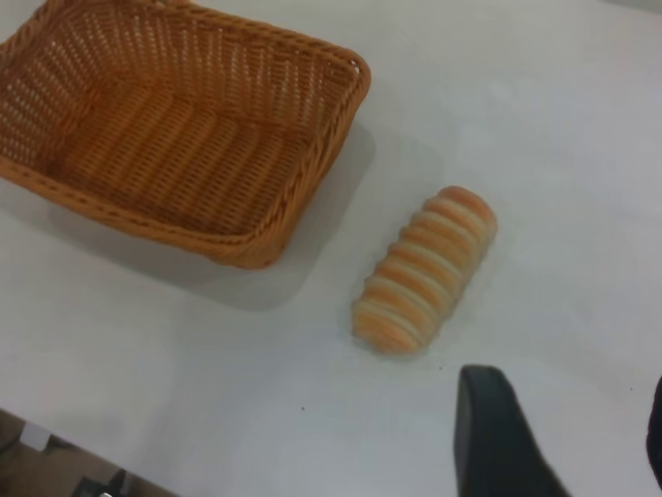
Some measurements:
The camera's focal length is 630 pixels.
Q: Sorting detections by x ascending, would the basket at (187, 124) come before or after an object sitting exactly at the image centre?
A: before
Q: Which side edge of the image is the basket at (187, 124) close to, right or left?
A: left
